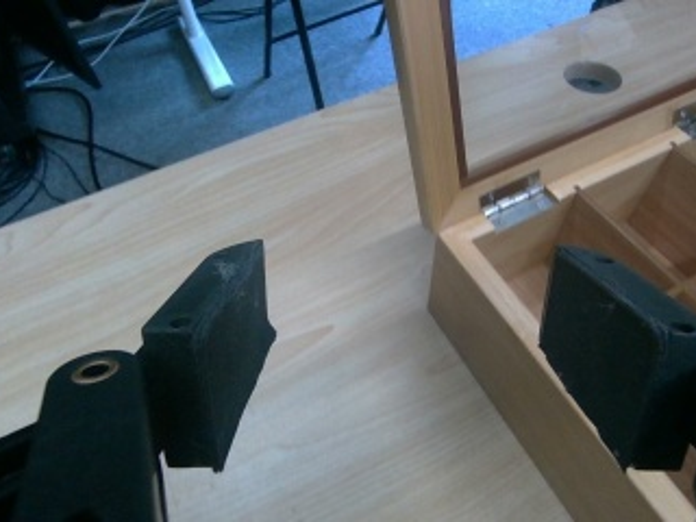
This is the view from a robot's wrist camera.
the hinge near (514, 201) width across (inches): 0.7
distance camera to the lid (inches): 9.3
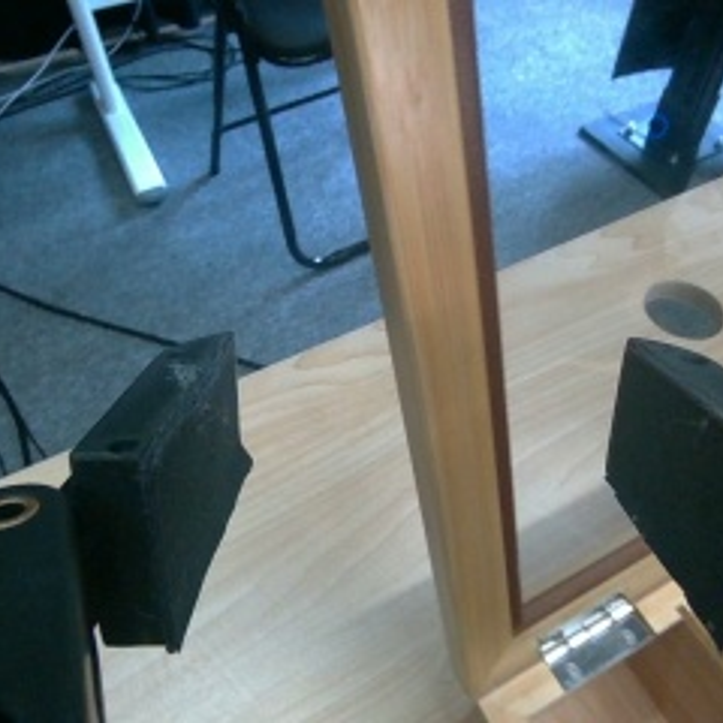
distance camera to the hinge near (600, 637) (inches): 8.7
